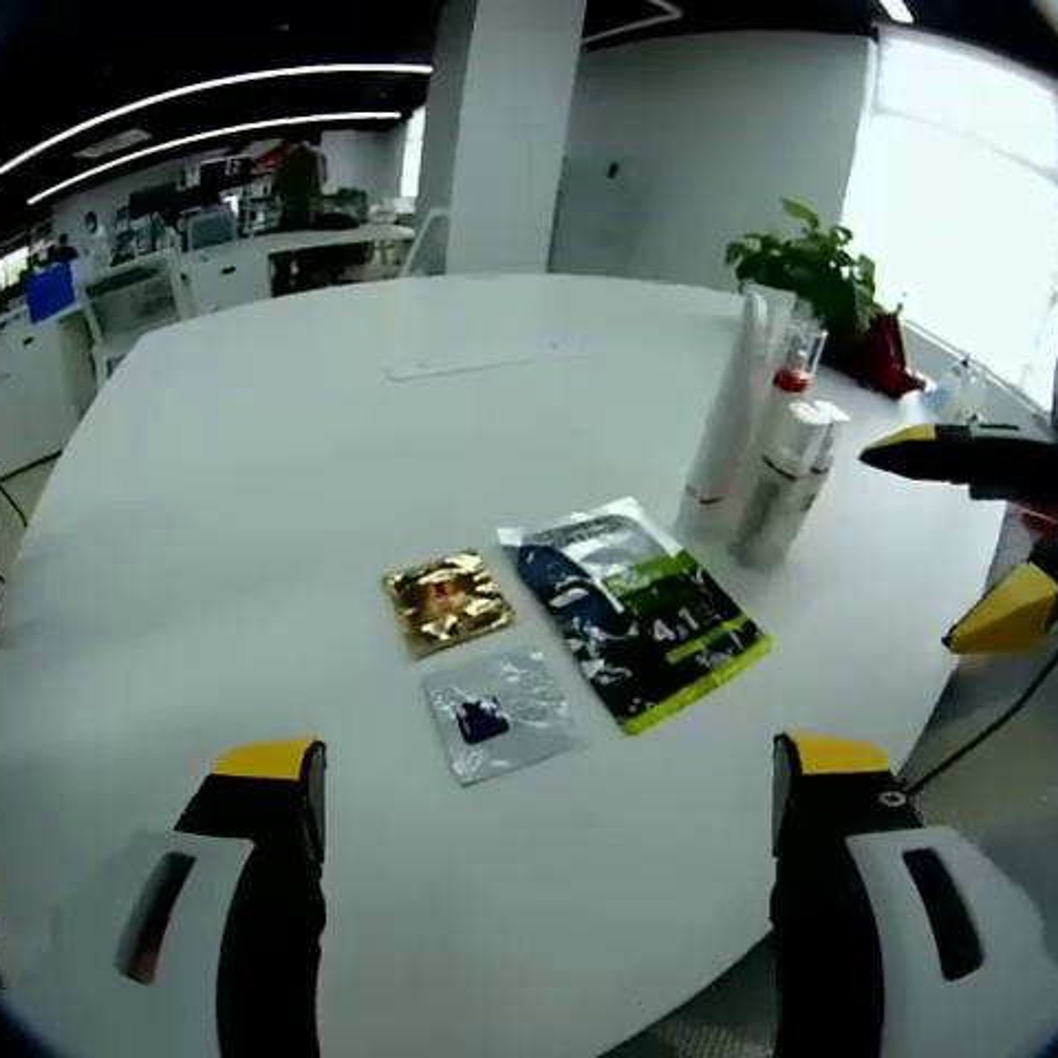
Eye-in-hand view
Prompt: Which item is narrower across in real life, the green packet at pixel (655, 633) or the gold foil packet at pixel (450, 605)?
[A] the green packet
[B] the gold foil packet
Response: [B] the gold foil packet

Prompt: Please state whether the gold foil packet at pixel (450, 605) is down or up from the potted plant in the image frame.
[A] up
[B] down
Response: [B] down

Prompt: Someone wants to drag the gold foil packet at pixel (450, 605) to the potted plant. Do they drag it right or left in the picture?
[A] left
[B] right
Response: [B] right

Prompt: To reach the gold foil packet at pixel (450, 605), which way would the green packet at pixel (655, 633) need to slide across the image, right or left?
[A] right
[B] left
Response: [B] left

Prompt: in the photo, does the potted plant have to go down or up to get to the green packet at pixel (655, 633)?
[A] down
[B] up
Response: [A] down

